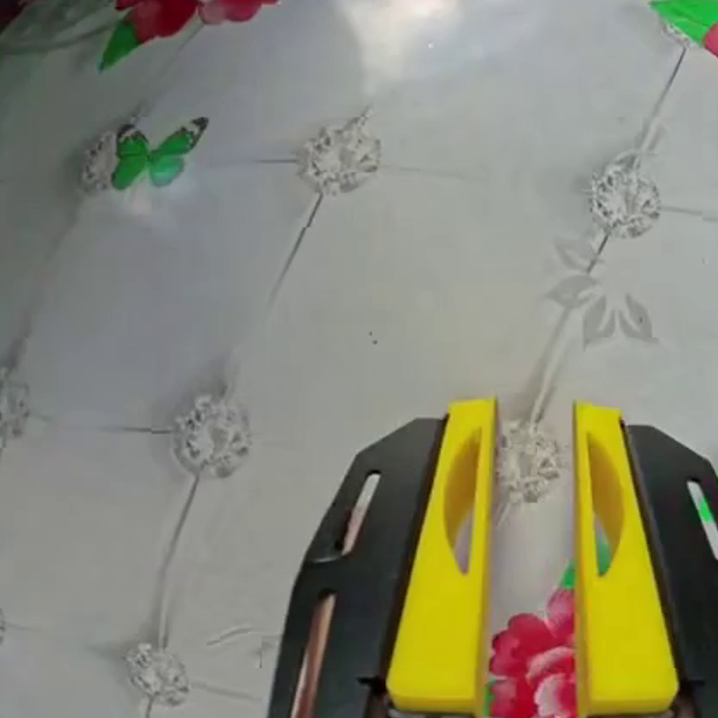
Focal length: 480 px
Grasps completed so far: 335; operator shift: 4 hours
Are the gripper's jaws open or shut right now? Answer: Open, with a gap between them
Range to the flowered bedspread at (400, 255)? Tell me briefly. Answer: The depth of the flowered bedspread at (400, 255) is 7.8 inches.
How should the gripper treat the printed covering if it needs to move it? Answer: Pinch a loose edge or fold gently and pull slowly so the covering doesn't tear or crease.
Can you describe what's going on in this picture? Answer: A gripper with two yellow fingers and black side plates is held over a pale grey, shiny covering. The covering is printed with a tufted design of jewel-like buttons, along with pink and red flowers, green leaves and a green butterfly. Nothing is held between the fingers.
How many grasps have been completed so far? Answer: 335 grasps
